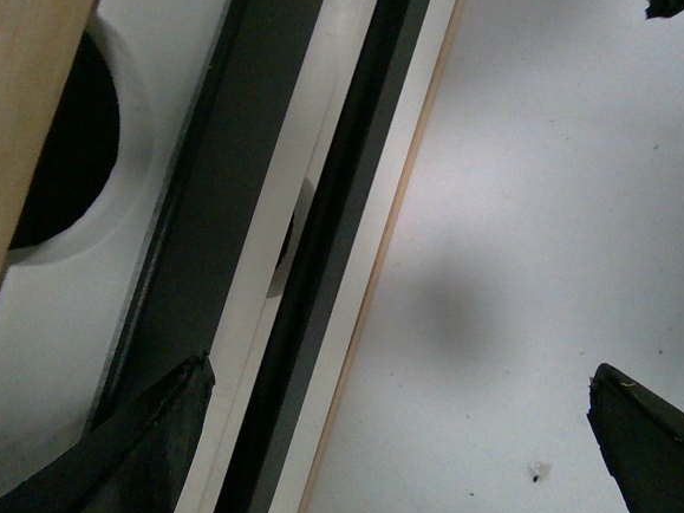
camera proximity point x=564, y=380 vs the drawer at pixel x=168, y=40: The drawer at pixel x=168, y=40.
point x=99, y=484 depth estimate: 6.6 cm.
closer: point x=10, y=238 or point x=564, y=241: Point x=10, y=238.
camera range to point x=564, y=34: 24.7 cm.
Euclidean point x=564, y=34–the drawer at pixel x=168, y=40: 23.3 cm.
